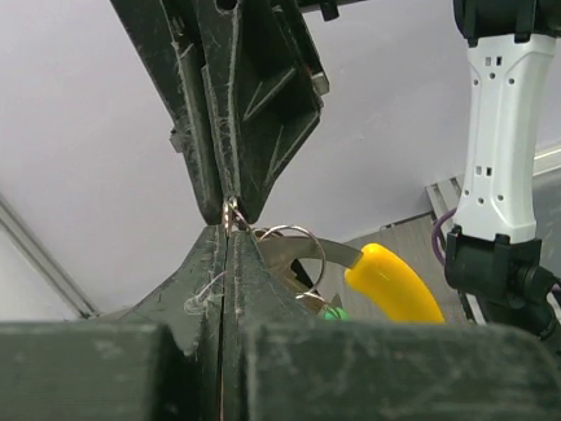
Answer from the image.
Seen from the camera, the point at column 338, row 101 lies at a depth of 78 centimetres.
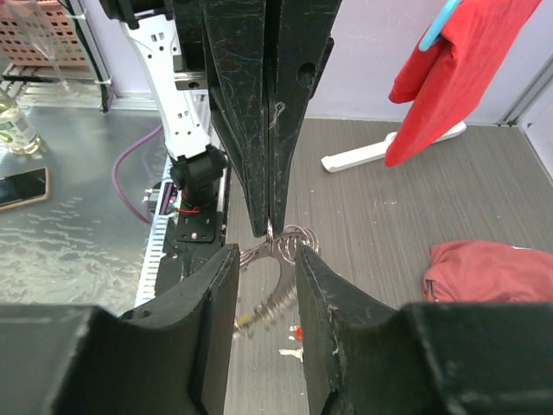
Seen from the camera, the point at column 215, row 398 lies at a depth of 9 centimetres.
